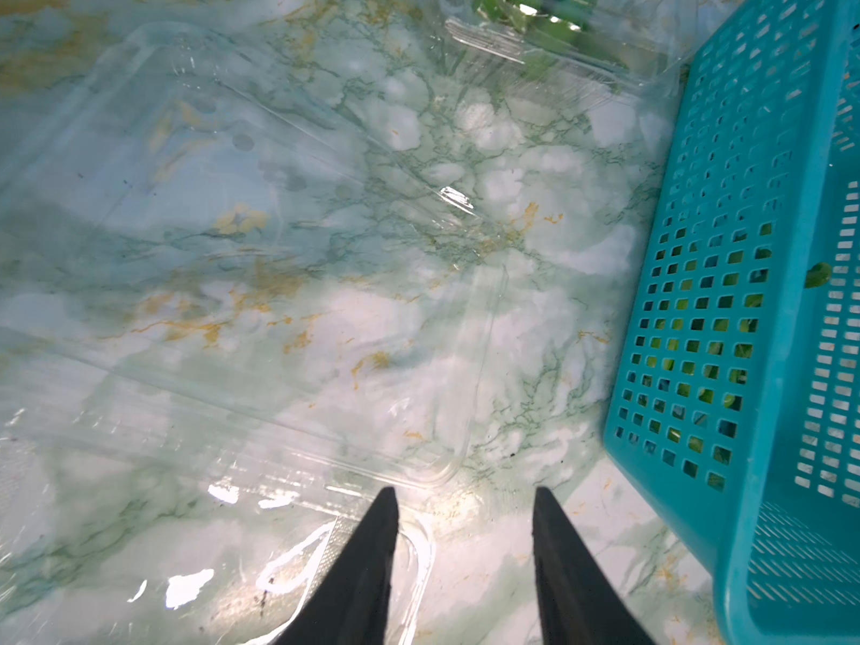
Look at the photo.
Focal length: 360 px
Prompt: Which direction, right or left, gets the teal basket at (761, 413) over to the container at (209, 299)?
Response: left

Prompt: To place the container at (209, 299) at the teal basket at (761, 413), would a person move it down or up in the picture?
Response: down

